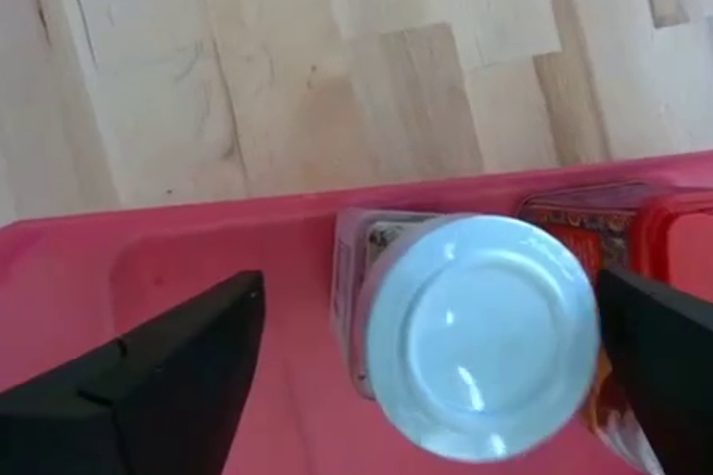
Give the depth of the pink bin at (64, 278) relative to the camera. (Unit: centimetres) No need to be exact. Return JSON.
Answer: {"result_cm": 18}
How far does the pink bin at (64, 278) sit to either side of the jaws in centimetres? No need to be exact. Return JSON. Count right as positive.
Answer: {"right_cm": -12}
